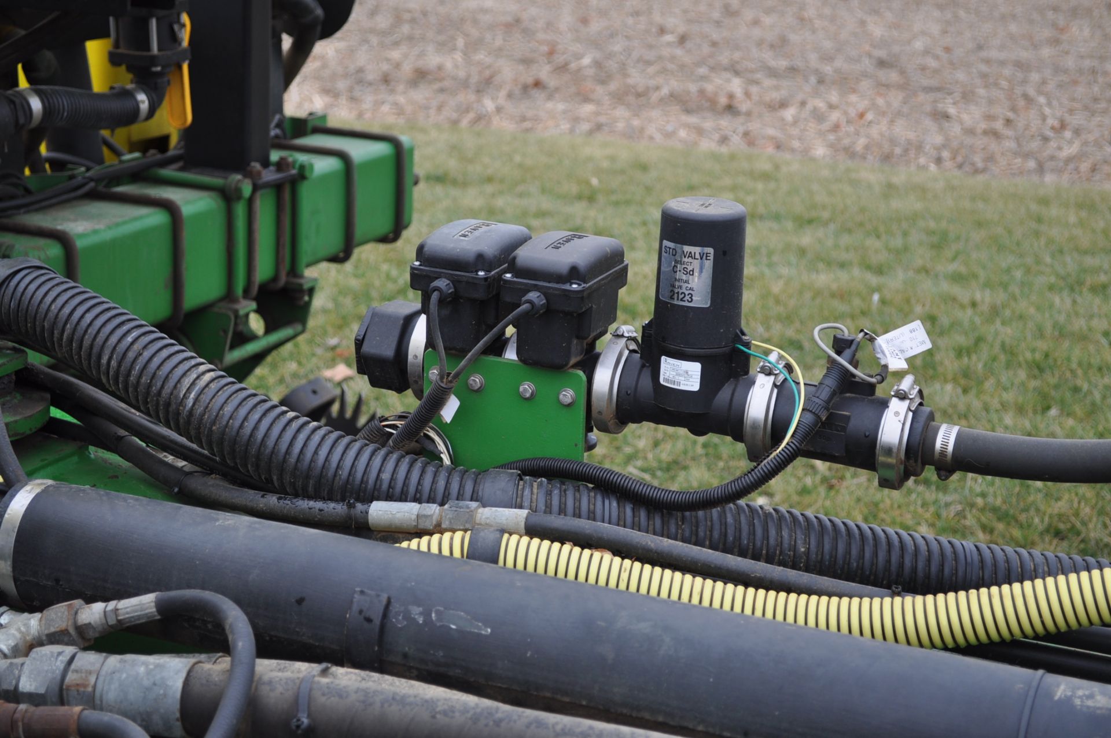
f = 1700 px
Is pixel <1075, 594> nearer the camera than the black plastic housing @ <698, 301> is? True or false? True.
i need the depth for the metal hydraulic fitting @ <442, 517>
Use m. 1.21 m.
Depth of pixel <804, 422> from the viewer, in m? 1.27 m.
Tell me if the green painted equipment part @ <514, 414> is nearer to the camera than 1 m. True or false? False.
